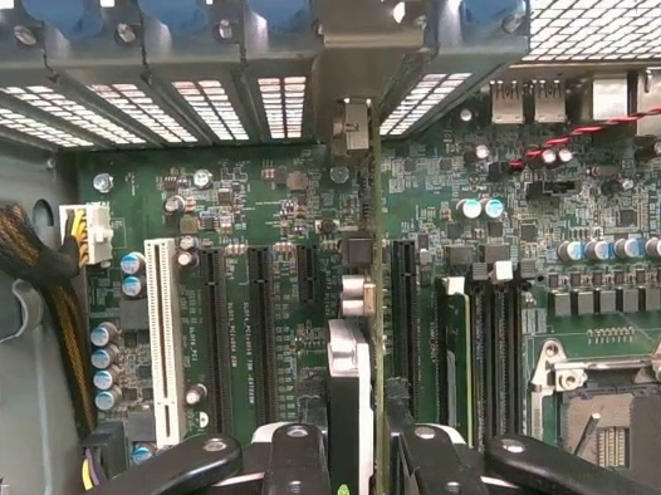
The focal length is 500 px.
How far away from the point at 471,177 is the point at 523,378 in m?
0.093

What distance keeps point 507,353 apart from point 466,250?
0.164 ft

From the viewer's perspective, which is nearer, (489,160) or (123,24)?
(123,24)

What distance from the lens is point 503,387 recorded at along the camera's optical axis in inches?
8.72

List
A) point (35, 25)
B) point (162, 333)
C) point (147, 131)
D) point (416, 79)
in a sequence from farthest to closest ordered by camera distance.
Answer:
point (162, 333), point (147, 131), point (416, 79), point (35, 25)

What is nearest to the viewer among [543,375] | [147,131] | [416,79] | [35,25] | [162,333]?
[35,25]

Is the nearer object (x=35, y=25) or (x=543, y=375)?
(x=35, y=25)

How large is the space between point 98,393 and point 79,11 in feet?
0.541

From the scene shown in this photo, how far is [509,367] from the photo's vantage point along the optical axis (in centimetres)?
22.1

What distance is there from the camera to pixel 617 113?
194 millimetres

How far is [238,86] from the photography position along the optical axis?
0.122m

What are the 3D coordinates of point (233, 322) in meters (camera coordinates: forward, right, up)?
(0.214, -0.042, -0.032)

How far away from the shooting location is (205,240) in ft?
0.694

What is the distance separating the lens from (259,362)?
8.46 inches

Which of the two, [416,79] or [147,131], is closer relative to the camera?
[416,79]

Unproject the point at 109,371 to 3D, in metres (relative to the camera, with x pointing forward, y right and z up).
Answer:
(0.206, -0.093, -0.052)

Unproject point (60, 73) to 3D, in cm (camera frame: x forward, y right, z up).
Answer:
(10.6, -5.9, 3.8)

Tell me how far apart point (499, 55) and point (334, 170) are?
0.360 ft

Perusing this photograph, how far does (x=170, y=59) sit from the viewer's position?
0.103 meters

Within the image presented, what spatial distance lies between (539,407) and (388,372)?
0.235 ft

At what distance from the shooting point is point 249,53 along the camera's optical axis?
104 millimetres

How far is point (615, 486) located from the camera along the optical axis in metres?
0.083
